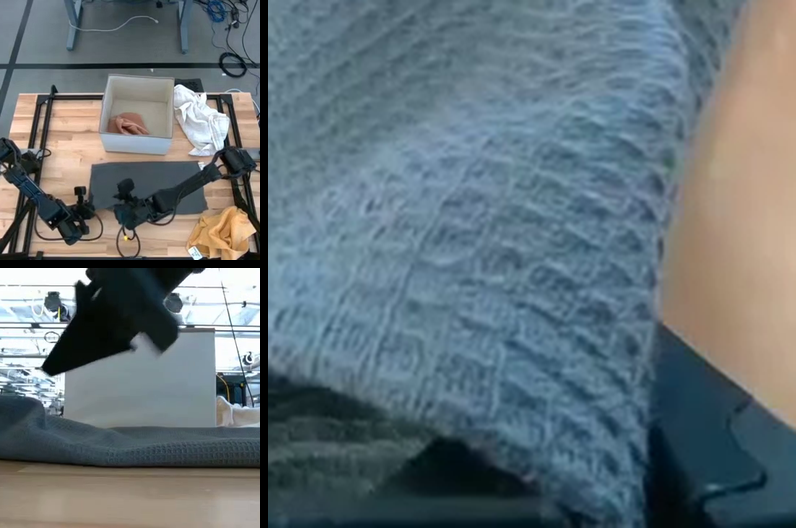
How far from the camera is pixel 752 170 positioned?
0.405ft

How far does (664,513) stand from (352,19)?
9.2 centimetres

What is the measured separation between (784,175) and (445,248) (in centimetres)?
6.0

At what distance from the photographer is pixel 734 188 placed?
0.12 meters

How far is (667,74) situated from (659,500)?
0.05 metres

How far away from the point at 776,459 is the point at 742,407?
1.0cm

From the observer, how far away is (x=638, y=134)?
96mm

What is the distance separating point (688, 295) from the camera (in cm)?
12.1

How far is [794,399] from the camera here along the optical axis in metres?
0.11

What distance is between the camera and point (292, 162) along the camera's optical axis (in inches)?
5.27

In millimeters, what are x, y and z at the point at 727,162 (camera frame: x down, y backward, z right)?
(-15, -125, 29)

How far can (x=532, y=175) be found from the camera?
8.9cm

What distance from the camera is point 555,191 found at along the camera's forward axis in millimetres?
89

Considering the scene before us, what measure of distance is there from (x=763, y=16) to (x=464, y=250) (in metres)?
0.07

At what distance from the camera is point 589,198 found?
0.09 meters

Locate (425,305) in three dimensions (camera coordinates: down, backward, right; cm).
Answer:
(0.4, -8.1, -1.0)

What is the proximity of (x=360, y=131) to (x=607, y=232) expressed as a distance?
54 millimetres

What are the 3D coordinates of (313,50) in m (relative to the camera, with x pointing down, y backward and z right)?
(-0.035, -0.134, -0.036)
